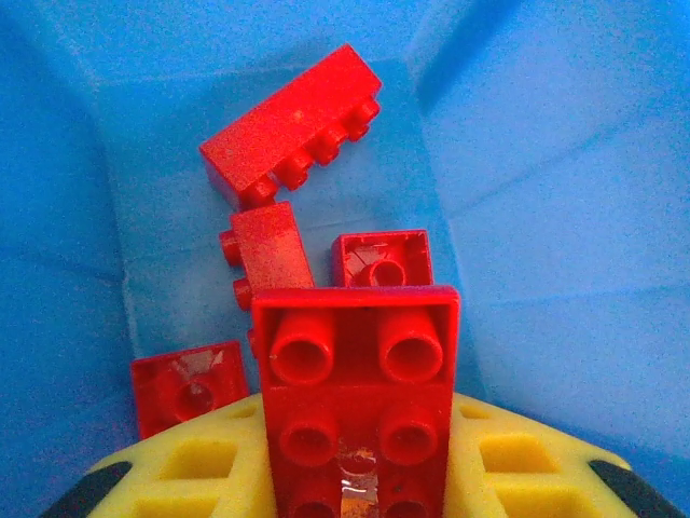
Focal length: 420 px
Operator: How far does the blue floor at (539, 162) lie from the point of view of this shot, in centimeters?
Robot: 12.2
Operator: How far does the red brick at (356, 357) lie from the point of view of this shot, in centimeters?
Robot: 7.2
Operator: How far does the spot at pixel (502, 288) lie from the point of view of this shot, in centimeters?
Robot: 15.1
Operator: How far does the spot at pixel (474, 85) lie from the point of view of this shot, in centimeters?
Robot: 14.5
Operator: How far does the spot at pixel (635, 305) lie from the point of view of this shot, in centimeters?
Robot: 9.9
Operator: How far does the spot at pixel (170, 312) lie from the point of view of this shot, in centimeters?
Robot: 14.9
